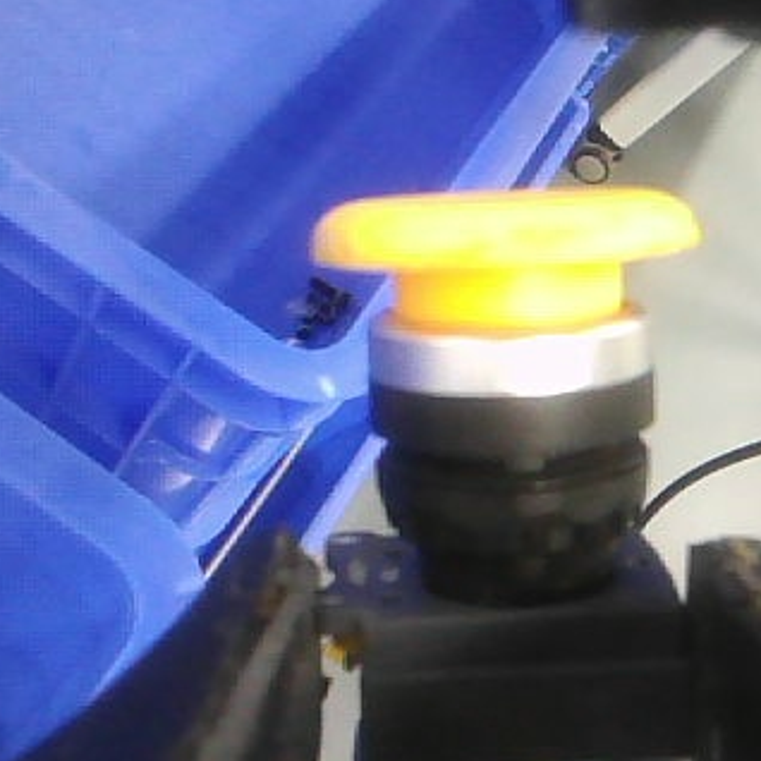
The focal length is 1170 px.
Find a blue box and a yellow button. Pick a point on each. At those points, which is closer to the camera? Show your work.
Blue box: pixel (32, 187), depth ~ 28.0 cm
Yellow button: pixel (484, 259), depth ~ 10.0 cm
Comparison: 10.0 < 28.0
Closer to the camera: yellow button
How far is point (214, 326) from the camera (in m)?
0.287
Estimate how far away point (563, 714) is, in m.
0.109
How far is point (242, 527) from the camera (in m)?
0.421
